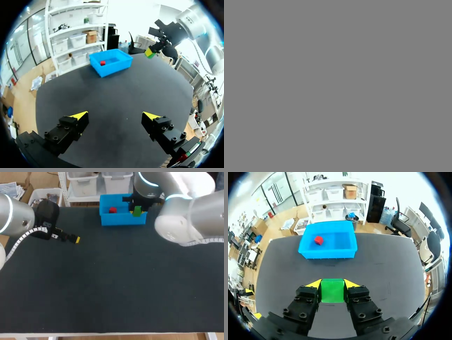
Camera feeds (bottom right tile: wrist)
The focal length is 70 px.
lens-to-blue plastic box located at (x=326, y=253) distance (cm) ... 27.4
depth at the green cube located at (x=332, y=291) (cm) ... 10.2
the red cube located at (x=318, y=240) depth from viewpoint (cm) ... 33.0
